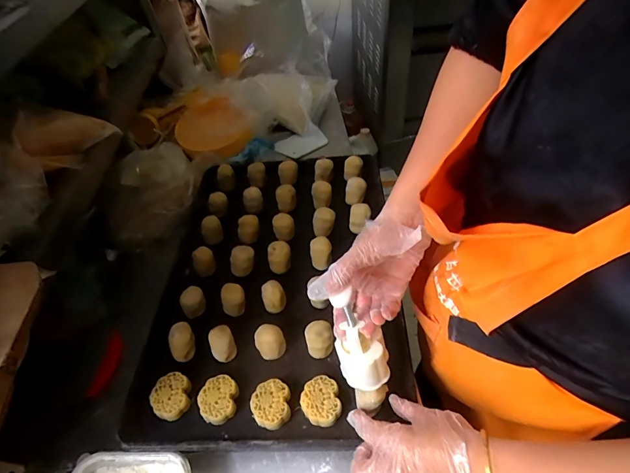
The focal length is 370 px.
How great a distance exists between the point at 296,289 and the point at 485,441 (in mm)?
385

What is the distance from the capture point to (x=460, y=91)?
402mm

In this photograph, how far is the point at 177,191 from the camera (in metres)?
0.826

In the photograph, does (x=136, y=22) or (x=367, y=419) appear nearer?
(x=367, y=419)

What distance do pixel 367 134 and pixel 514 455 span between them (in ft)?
5.560

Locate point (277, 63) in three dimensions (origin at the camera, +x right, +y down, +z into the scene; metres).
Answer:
(-0.124, -0.565, 1.217)

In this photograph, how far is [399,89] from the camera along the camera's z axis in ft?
5.262

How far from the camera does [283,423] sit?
0.498 m

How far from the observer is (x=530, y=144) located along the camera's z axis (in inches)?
9.55

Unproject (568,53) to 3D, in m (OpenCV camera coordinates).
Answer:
(0.146, -0.105, 0.214)

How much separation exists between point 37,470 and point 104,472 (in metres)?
0.132

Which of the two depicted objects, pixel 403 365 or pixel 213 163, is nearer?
pixel 403 365

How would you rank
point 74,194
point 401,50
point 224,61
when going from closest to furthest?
point 74,194 → point 224,61 → point 401,50

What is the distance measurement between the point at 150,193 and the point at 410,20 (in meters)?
1.163

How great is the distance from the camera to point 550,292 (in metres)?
0.246

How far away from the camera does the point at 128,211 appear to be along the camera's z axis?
0.800 m

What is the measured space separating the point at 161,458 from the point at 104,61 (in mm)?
917

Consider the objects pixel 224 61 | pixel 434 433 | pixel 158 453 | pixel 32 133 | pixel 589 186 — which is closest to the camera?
pixel 589 186

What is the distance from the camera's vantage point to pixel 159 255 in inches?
33.35

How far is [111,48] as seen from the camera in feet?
3.003

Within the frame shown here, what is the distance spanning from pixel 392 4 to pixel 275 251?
1.099m

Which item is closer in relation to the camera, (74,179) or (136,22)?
(74,179)

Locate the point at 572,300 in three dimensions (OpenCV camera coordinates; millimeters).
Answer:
(162, 40, 234)
